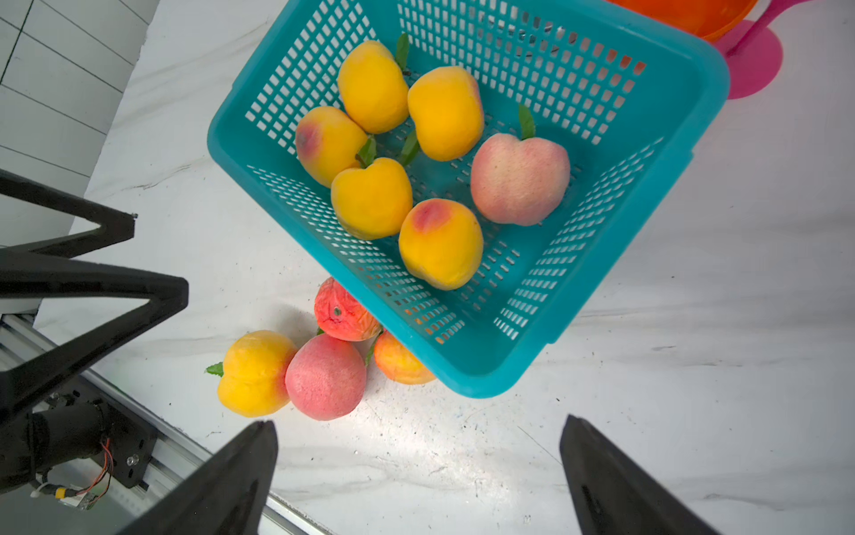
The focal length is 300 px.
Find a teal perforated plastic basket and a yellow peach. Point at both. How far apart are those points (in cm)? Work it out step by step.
Teal perforated plastic basket: pixel (621, 86), depth ≈ 22.6 cm
Yellow peach: pixel (331, 138), depth ≈ 29.2 cm
Offset in the image plane ≈ 24.0 cm
Depth offset = 29.2 − 22.6 = 6.6 cm
Straight-line distance = √(offset in the image plane² + depth offset²) = √(24.0² + 6.6²) = 24.9 cm
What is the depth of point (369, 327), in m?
0.28
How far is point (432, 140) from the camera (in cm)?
27.9
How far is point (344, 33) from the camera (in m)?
0.32
